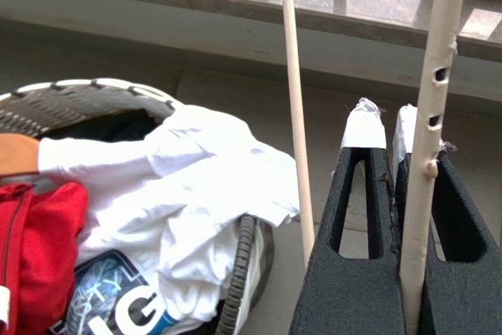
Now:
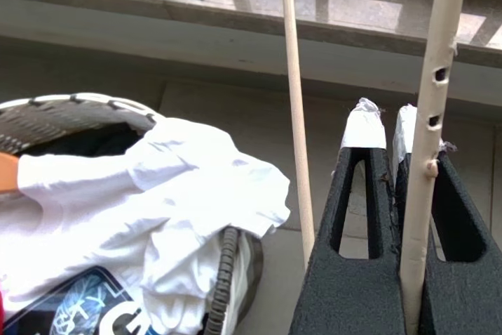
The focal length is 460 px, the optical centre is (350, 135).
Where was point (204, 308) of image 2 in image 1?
[219, 295]
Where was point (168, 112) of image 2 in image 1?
[186, 100]
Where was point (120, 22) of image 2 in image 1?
[140, 10]
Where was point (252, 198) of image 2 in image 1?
[268, 187]
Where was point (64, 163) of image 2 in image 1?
[83, 147]
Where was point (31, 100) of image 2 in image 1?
[52, 84]
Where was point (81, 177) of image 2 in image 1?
[101, 161]
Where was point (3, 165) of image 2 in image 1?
[25, 147]
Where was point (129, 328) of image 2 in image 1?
[144, 312]
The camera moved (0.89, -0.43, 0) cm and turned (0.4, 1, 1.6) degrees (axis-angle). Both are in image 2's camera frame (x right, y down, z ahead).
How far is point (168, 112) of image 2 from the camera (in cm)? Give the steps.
Same point in image 1: (186, 100)
Lens distortion: small
Without the rotation = (186, 100) rotated by (-0.4, -1, -1.6) degrees = (176, 108)
Disparity in x = 176 − 168 = 8 px, too small to triangulate
Estimated depth ≈ 78.4 cm
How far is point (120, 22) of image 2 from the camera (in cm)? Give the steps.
Same point in image 1: (140, 10)
Lens distortion: small
Without the rotation = (140, 10) rotated by (-0.4, -1, -1.6) degrees = (127, 18)
Disparity in x = 127 − 120 = 7 px, too small to triangulate
Estimated depth ≈ 60.7 cm
